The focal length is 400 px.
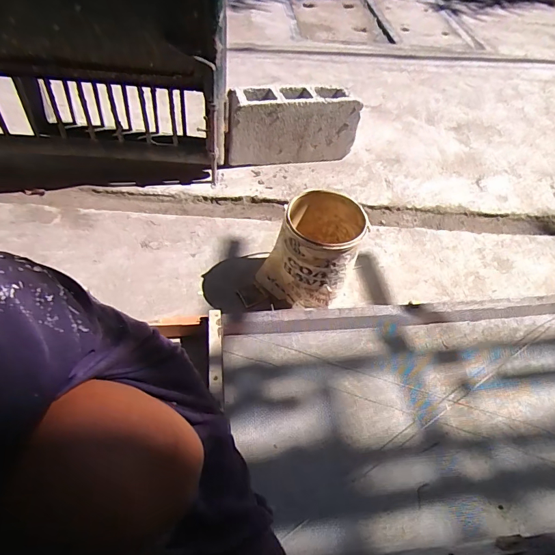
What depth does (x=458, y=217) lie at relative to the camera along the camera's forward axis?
121.5 centimetres

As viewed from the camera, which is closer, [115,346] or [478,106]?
[115,346]

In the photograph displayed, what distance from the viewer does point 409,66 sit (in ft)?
6.277

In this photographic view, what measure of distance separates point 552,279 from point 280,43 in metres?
1.495

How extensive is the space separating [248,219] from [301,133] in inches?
12.90

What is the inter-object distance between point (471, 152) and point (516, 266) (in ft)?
1.929

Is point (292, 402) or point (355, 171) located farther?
point (355, 171)

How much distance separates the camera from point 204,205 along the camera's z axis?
1.145m

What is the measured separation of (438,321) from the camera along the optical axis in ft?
3.025

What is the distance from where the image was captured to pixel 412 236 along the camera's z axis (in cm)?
111.6

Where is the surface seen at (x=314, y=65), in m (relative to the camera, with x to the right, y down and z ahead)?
(0.164, -0.948, 1.802)

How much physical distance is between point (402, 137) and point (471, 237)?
526mm

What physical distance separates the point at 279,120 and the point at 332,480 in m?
0.931

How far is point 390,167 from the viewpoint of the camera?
4.405 feet

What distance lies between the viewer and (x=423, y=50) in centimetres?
209.1

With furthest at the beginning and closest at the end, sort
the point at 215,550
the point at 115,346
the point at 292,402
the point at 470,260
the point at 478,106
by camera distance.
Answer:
1. the point at 478,106
2. the point at 470,260
3. the point at 292,402
4. the point at 215,550
5. the point at 115,346

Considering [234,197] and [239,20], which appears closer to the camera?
[234,197]

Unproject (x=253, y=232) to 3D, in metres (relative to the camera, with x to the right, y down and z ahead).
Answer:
(-0.065, -0.122, 1.075)

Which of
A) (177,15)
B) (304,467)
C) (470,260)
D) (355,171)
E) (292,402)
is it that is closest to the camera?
(304,467)

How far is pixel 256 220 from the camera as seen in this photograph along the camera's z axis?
1116 millimetres

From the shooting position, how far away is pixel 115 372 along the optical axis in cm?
32.9

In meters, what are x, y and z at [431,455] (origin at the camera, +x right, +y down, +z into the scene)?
(0.275, 0.318, 0.717)

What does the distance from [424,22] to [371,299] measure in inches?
87.52
